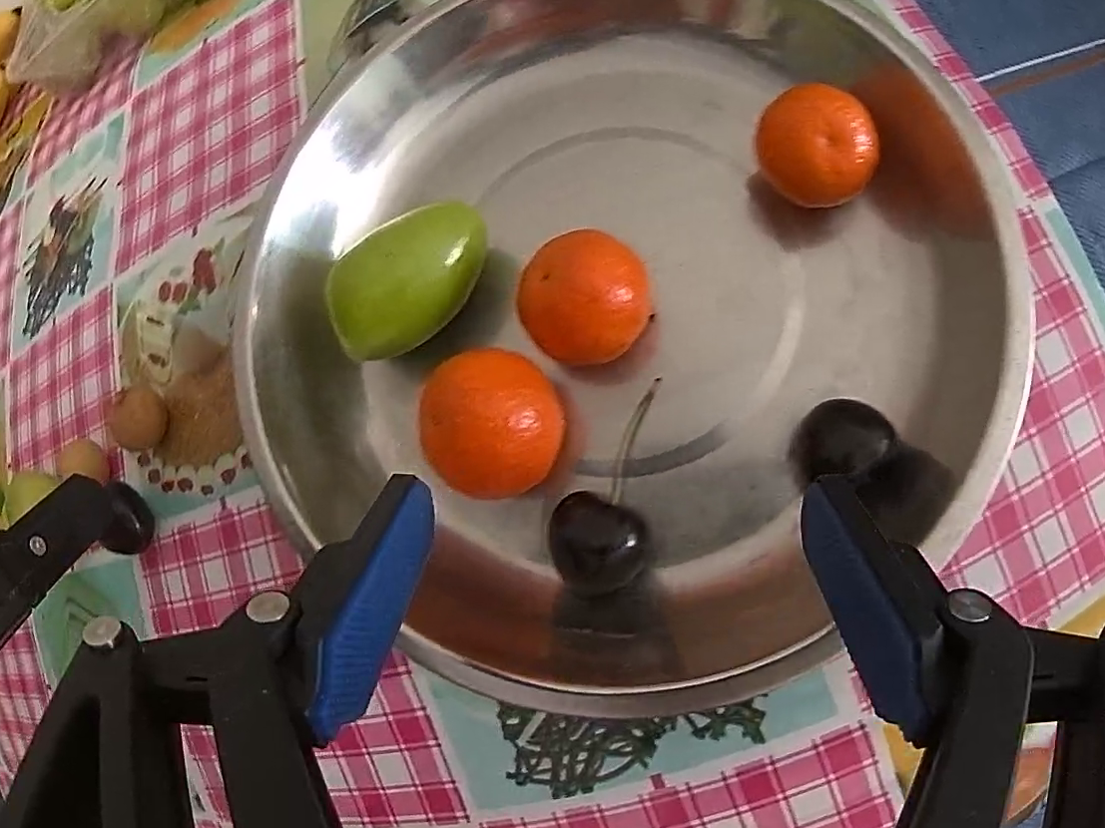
Question: Would pushing the green fruit at x=407, y=275 to the right, as seen from the camera, move it toward the dark fruit at x=596, y=537?
Answer: yes

Question: In standard pixel coordinates, does the green fruit at x=407, y=275 have a smaller x-coordinate than the dark fruit at x=596, y=537?
Answer: yes

